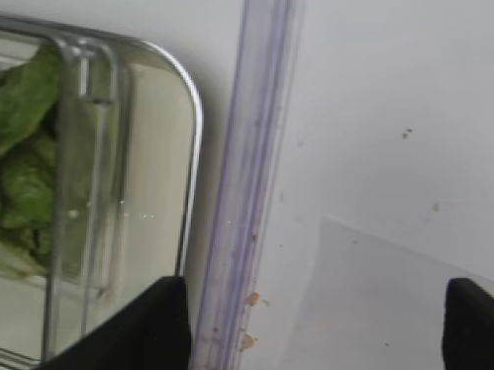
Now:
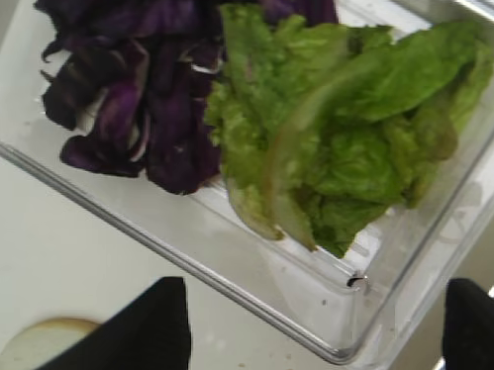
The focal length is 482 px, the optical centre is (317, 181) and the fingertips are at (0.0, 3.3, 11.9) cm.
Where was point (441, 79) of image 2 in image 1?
[48, 101]
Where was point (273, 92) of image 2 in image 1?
out of view
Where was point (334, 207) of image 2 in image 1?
[45, 234]
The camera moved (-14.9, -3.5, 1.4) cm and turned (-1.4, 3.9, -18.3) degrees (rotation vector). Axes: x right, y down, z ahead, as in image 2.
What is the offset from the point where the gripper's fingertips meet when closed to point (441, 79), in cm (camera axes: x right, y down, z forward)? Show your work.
Same point in image 1: (48, 101)
Lens distortion: small
Corrected for the turn = (48, 101) rotated by (1.4, -3.9, 18.3) degrees = (45, -4)
Parallax in x = 45 - 441 = -396 px
Pixels from centre = 45 - 317 = -272 px
Depth = (focal length * move right - pixels from centre * move ahead) / parallax = (482 * (-14.9) - (-272) * 1.4) / (-396) = (-7181.8 - (-380.8)) / (-396) = -6801 / (-396) = 17.2 cm
Right of the camera = (x - centre x) * depth / focal length = (441 - 317) * 17.2 / 482 = 4.4 cm
Down from the camera = (y - centre y) * depth / focal length = (79 - 181) * 17.2 / 482 = -3.6 cm
Offset = (right, down, depth) - fingertips = (4.4, -3.6, 17.2) - (0.0, 3.3, 11.9) = (4.4, -6.9, 5.3) cm
Between the fingers? no
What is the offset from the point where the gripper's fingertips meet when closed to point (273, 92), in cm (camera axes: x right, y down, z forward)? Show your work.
Same point in image 1: out of view, so can't triangulate
Estimated depth ≈ 18.3 cm
Right of the camera = (x - centre x) * depth / focal length = (273 - 317) * 18.3 / 482 = -1.7 cm
Down from the camera = (y - centre y) * depth / focal length = (92 - 181) * 18.3 / 482 = -3.4 cm
Offset = (right, down, depth) - fingertips = (-1.7, -3.4, 18.3) - (0.0, 3.3, 11.9) = (-1.7, -6.7, 6.4) cm
Between the fingers? no
